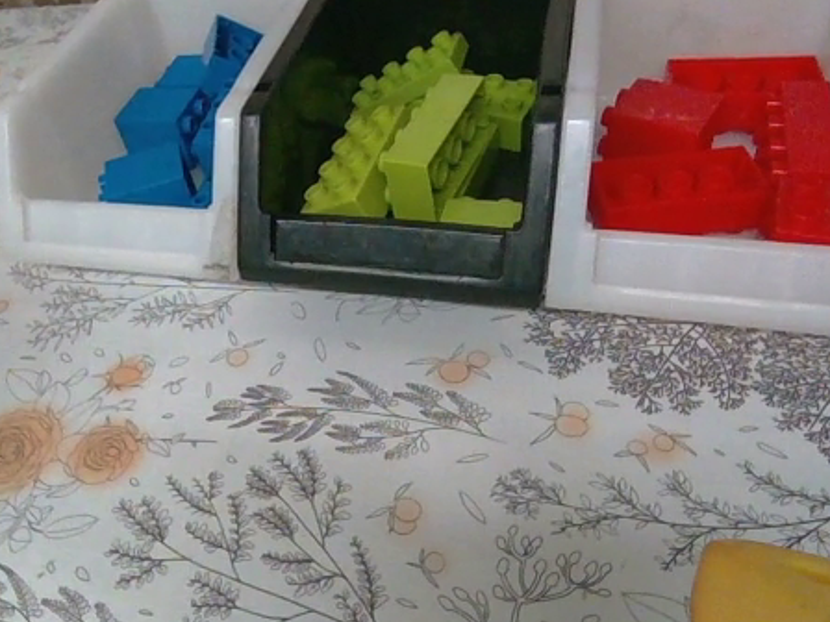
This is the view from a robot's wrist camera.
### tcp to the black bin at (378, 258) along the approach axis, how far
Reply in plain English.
7.5 in.

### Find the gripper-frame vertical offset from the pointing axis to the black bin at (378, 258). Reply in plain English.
Move the gripper 1.1 in down.

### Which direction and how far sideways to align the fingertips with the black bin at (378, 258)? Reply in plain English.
It comes to 0.8 in right.

